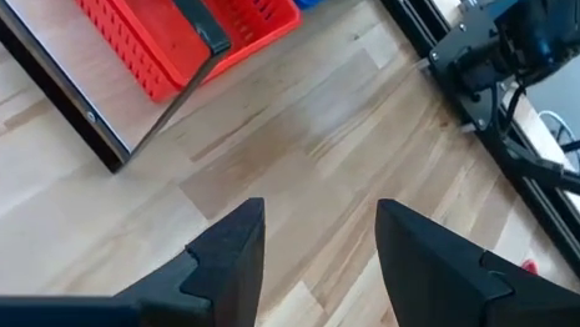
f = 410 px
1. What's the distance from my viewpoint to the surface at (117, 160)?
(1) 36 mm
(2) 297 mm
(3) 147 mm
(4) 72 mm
(2)
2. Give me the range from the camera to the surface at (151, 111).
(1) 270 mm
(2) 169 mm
(1)
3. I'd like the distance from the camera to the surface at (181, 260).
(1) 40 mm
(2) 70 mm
(2)
